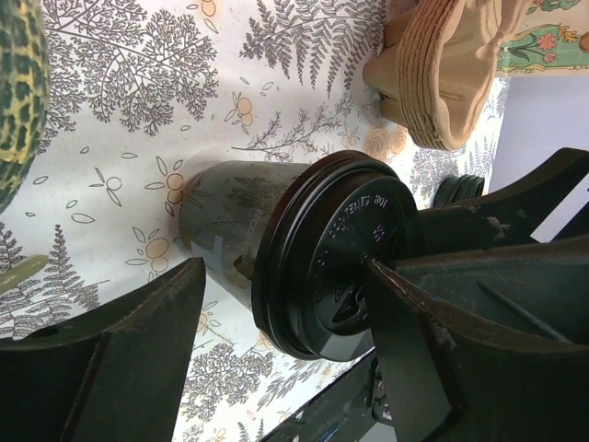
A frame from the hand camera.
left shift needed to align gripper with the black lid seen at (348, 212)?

no

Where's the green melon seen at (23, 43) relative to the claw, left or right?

left

